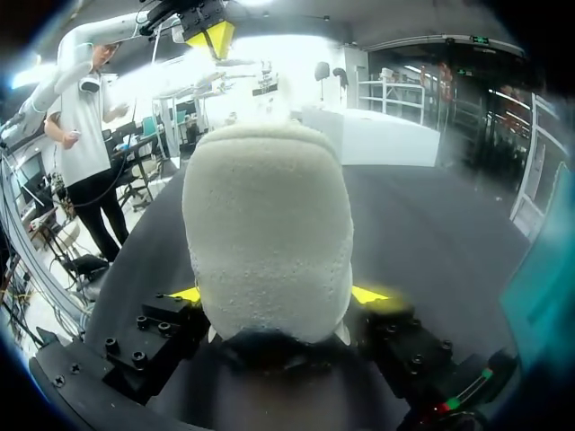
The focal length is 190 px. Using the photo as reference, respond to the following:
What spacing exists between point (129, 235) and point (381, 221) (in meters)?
0.338

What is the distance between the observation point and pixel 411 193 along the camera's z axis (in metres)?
0.256

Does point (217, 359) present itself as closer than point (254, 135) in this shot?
No

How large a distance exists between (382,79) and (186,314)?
446.6 centimetres

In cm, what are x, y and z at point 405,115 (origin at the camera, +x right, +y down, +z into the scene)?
(253.7, -207.2, 285.7)

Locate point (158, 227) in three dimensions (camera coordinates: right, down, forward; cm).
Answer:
(-16.8, 1.5, 22.0)

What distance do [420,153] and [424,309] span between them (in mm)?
398

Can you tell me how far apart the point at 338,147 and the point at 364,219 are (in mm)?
206

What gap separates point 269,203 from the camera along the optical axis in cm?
6.2

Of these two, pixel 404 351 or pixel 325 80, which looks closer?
pixel 404 351

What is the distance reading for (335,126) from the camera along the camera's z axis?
35.5 centimetres

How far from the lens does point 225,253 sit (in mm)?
66

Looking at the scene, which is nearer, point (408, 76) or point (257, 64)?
point (257, 64)

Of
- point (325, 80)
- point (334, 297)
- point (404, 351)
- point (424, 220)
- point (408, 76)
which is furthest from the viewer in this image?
point (325, 80)

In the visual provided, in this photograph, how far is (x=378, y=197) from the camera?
0.248m

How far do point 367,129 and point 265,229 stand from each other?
350mm

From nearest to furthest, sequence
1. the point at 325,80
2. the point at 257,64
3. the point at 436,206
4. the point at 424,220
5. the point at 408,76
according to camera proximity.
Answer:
the point at 424,220
the point at 436,206
the point at 257,64
the point at 408,76
the point at 325,80

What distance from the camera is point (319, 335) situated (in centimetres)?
7.3

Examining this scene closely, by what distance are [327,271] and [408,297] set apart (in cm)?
11.0

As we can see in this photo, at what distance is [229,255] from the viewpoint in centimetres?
6.6

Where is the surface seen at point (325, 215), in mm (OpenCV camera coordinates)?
(16, -1, 66)

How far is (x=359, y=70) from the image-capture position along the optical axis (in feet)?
11.359

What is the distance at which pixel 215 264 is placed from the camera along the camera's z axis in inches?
2.65
